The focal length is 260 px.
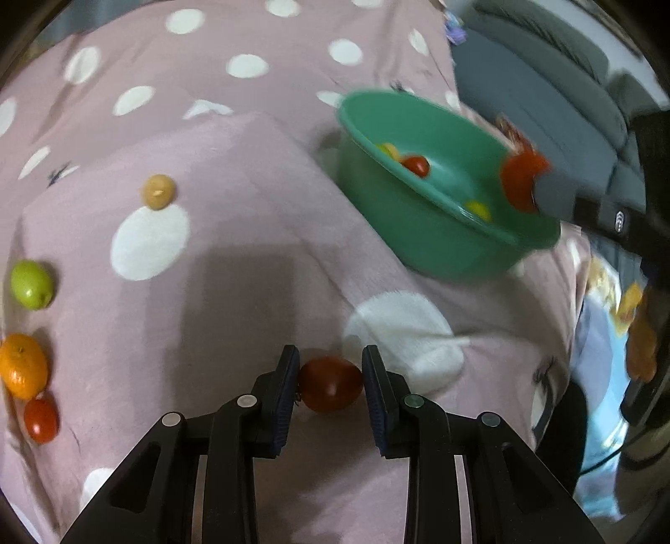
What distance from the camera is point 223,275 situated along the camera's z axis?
5.84 inches

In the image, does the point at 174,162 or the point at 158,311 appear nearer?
the point at 158,311

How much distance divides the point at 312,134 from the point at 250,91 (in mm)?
158

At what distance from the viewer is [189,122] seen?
0.185m

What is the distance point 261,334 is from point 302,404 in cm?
4.4

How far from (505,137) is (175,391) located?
2.424 feet

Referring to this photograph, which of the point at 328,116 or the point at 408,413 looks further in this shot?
the point at 328,116

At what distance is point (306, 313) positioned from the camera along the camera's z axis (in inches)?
5.68

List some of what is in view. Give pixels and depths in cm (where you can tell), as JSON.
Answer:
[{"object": "green fruit", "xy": [31, 284]}, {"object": "small red tomato", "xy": [40, 420]}, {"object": "tan fruit", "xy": [158, 191], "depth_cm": 14.9}, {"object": "bowl", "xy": [402, 209], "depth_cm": 13.5}, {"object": "grey sofa", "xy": [545, 96]}]

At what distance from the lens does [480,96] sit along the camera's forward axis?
0.453m

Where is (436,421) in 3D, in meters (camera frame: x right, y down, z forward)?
(0.032, 0.041, 0.067)

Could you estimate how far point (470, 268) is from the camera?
0.149 meters

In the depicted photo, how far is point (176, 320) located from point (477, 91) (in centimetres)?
77.9

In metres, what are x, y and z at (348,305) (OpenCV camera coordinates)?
(0.009, 0.011, 0.145)

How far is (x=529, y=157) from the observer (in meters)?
0.071

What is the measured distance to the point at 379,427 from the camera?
0.239 ft

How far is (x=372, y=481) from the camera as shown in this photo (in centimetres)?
9.3

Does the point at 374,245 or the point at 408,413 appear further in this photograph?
the point at 374,245
